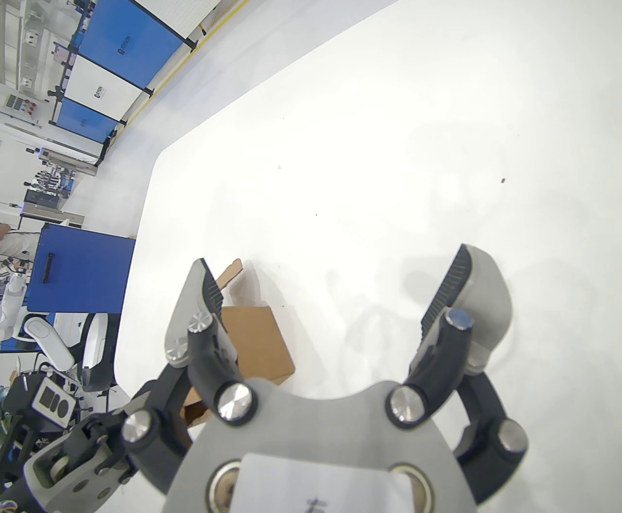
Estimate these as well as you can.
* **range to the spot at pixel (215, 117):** 48 centimeters
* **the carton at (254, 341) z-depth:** 22 centimeters
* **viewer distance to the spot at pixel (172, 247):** 46 centimeters
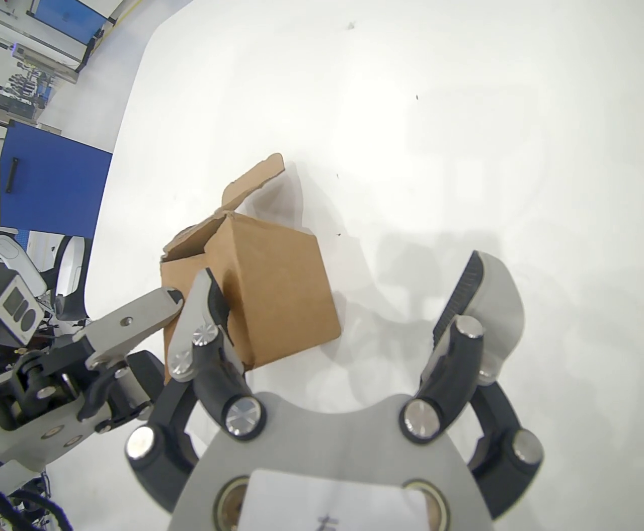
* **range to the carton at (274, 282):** 14 centimeters
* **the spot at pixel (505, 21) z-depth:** 15 centimeters
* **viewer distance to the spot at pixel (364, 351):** 17 centimeters
